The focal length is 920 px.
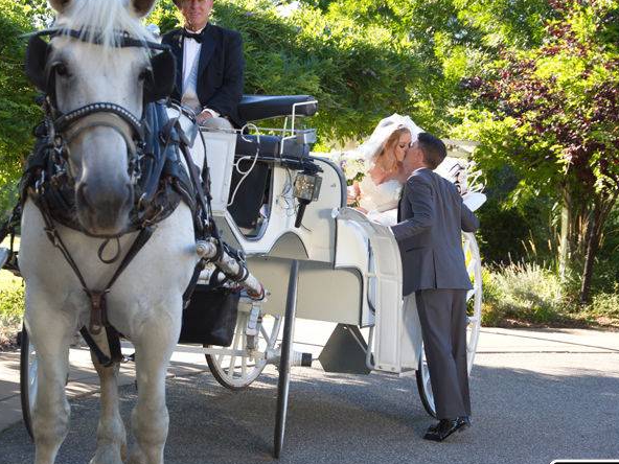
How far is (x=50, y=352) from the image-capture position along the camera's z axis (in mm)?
3477

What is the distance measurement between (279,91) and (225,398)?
443cm

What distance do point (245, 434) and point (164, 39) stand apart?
2.51m

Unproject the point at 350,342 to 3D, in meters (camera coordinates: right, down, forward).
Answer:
(0.29, 0.77, 6.45)

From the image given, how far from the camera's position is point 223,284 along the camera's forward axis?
4.43 meters

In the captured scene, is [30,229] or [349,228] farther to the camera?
[349,228]

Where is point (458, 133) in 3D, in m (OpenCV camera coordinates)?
(2.44, -1.62, 15.24)

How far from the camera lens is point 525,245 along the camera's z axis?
1921cm

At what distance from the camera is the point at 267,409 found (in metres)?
6.76

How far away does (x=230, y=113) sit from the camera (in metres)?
5.22

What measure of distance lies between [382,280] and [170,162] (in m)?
2.67

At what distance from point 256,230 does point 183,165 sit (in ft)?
5.70

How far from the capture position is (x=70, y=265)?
3.42 metres

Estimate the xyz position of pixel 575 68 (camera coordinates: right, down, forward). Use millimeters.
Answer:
(3875, -2388, 13614)

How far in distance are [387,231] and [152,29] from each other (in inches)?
105

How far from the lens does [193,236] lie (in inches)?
149

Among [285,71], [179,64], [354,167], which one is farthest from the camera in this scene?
[285,71]

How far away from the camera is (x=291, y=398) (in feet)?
23.8

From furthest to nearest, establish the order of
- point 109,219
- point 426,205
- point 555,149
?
point 555,149
point 426,205
point 109,219

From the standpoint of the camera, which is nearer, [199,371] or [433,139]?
[433,139]

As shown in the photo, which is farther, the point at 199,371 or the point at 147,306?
the point at 199,371

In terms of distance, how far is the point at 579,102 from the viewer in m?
13.6

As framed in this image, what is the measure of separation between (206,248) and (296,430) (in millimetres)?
2763
